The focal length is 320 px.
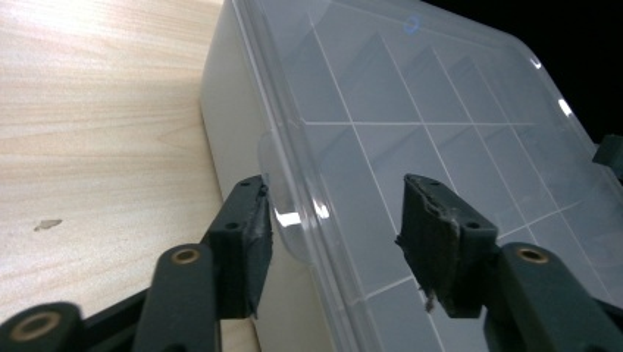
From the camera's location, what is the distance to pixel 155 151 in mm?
165

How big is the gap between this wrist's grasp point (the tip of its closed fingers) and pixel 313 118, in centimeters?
6.4

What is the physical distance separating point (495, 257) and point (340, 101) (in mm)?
124

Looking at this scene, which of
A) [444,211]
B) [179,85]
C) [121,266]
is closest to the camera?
[444,211]

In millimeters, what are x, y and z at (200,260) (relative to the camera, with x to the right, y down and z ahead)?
(-23, 17, 65)

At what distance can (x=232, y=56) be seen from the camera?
0.442 feet

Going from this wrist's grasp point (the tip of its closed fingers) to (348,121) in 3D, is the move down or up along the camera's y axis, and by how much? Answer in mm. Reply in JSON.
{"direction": "up", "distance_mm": 37}

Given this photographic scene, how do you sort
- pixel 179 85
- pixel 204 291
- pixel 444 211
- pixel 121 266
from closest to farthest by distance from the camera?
pixel 204 291, pixel 444 211, pixel 121 266, pixel 179 85

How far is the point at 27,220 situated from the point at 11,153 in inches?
1.21

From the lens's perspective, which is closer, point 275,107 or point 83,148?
point 275,107

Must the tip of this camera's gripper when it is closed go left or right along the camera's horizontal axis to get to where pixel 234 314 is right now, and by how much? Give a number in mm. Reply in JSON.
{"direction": "left", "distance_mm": 27}

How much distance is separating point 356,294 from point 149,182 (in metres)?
0.12

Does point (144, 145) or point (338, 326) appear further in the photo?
point (144, 145)

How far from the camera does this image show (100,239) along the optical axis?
0.14 metres

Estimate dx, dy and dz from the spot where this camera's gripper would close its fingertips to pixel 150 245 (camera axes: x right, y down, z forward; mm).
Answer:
(-84, 25, 33)

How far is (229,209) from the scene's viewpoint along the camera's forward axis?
8.1 centimetres

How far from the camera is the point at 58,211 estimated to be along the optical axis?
134mm

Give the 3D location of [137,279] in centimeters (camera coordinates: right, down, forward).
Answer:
(-7.6, 4.5, 13.9)

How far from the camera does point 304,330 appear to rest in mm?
96

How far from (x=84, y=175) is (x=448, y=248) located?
0.15 m

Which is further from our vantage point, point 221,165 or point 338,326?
point 221,165

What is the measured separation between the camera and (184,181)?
16.7cm

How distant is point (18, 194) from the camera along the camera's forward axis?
0.13m

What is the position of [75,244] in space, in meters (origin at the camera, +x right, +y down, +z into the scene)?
(-0.099, 0.028, 0.132)

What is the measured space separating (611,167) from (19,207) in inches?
15.85

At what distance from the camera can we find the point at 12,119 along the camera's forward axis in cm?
13.8

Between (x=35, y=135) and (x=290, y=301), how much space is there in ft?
0.44
